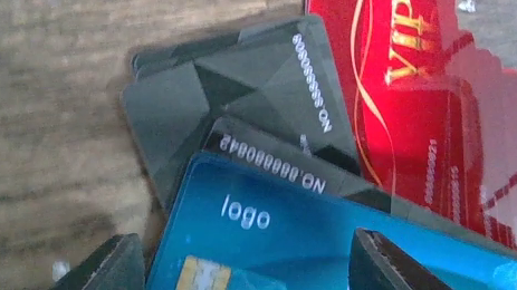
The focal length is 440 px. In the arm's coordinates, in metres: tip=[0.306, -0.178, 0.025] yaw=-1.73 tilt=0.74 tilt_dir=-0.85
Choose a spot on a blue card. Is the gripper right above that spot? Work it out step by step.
Blue card: at (246, 286)
Spot straight below the gripper: (245, 258)
Error right in the picture ≈ 0.001 m
Error up in the picture ≈ -0.007 m
Picture right, in the arm's axes = (cos(yaw), sin(yaw)) = (cos(-1.73), sin(-1.73)) = (-0.159, -0.987)
Picture up, in the arm's axes = (-sin(yaw), cos(yaw)) = (0.987, -0.159)
Move = error right * picture right + error up * picture up = 0.001 * (-0.159, -0.987) + (-0.007) * (0.987, -0.159) = (-0.007, 0.000) m
Target = tip + move = (0.306, -0.178) + (-0.007, 0.000) = (0.299, -0.178) m
Length of the move = sqrt((-0.007)^2 + 0.000^2) = 0.007 m
Lined up (within 0.02 m)? 0.007 < 0.02, so yes
